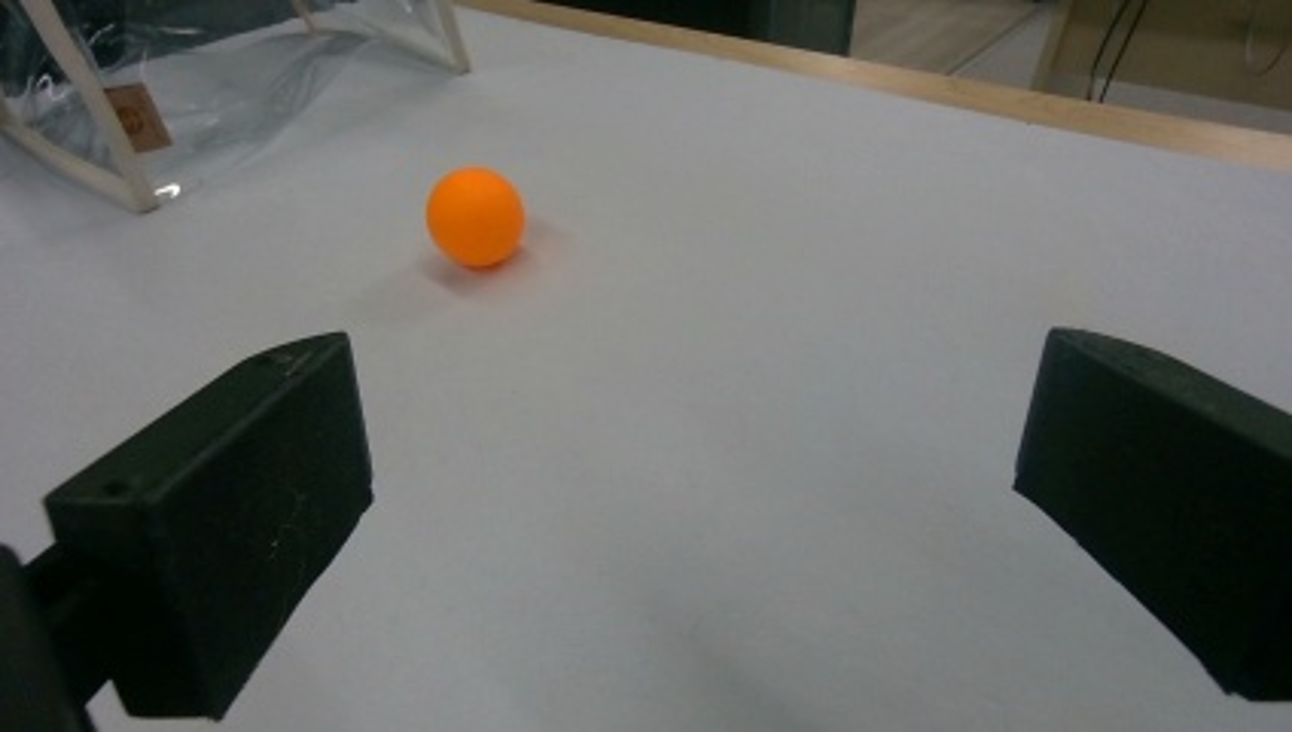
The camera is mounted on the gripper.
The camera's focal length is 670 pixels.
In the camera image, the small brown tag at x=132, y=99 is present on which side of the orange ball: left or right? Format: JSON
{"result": "left"}
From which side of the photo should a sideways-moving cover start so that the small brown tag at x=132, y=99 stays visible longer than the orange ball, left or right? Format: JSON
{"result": "right"}
